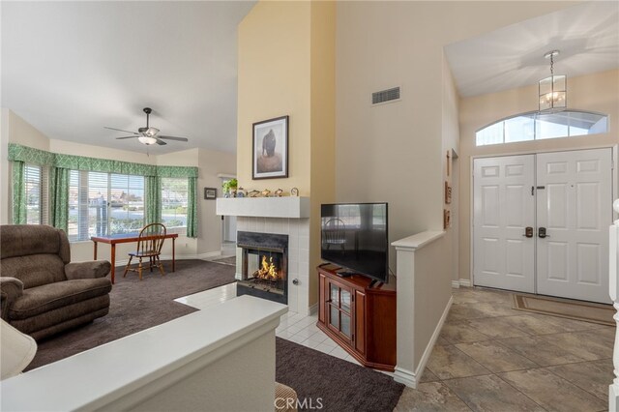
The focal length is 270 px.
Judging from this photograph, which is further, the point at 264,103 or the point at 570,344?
the point at 264,103

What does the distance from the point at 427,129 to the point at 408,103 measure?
390 mm

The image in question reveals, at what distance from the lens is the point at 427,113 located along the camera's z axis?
2934mm

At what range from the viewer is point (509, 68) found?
11.0 feet

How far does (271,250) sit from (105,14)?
3.30 metres

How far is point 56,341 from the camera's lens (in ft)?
8.18

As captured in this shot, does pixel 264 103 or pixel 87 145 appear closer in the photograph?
pixel 264 103

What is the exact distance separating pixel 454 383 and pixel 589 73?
424 centimetres

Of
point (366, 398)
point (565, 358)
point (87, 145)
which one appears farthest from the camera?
point (87, 145)

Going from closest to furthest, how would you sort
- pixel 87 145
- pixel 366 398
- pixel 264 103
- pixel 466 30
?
pixel 366 398 → pixel 466 30 → pixel 264 103 → pixel 87 145

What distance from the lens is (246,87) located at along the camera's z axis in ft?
12.2

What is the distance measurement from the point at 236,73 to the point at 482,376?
4.79m

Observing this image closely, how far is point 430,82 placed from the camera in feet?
9.64

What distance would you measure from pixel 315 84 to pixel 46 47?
3262 mm

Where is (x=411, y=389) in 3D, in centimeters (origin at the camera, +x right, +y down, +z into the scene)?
(71, 127, 187)

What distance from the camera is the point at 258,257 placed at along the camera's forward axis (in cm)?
361

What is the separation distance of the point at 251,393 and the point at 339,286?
181 cm

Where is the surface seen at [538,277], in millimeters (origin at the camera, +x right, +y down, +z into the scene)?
(3198, 994, 3773)

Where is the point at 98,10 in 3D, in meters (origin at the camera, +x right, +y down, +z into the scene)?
(-2.33, -2.16, 2.98)

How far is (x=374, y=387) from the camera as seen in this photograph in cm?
186

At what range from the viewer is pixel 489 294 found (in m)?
3.84

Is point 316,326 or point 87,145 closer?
point 316,326

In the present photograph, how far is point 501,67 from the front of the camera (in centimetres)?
334
